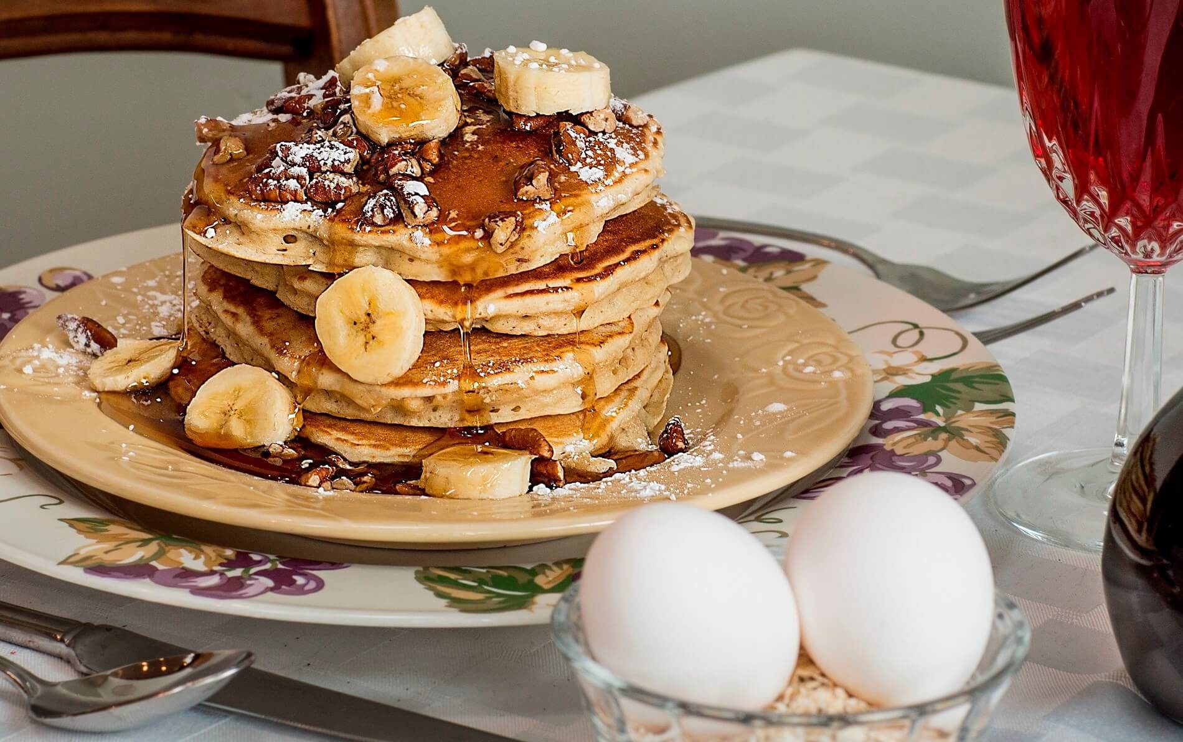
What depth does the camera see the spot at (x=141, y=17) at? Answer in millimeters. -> approx. 837mm
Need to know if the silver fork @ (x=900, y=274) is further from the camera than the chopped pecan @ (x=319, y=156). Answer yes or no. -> yes
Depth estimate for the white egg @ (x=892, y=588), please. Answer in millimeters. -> approx. 373mm
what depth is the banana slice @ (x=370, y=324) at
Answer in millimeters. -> approx. 489mm
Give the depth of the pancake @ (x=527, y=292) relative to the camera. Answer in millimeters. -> approx. 508mm
